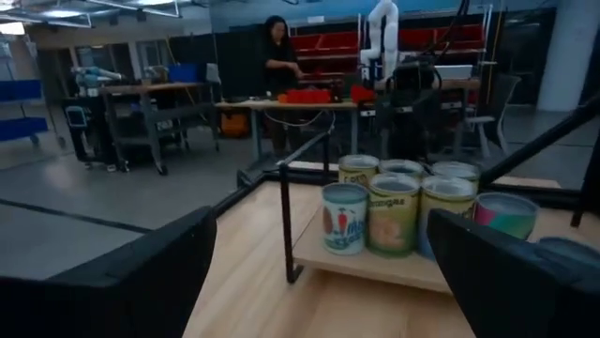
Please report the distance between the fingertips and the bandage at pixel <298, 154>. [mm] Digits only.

No bandage in this image.

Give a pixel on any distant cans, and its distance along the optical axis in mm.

<394, 211>, 390 millimetres

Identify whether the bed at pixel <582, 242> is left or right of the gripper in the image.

No bed visible.

